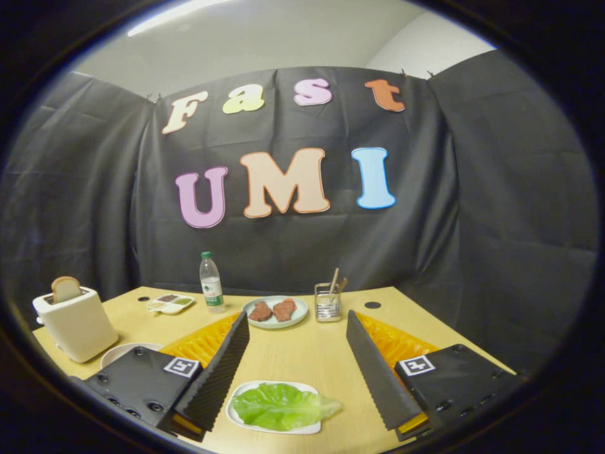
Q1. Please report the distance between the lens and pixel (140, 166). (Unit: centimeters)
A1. 89

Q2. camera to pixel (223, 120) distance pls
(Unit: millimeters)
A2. 916

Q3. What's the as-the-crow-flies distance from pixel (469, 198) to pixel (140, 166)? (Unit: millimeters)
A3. 1755

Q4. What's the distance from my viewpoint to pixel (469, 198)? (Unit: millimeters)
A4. 736

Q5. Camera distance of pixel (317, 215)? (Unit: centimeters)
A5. 90

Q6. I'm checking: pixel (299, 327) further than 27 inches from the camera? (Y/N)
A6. N.

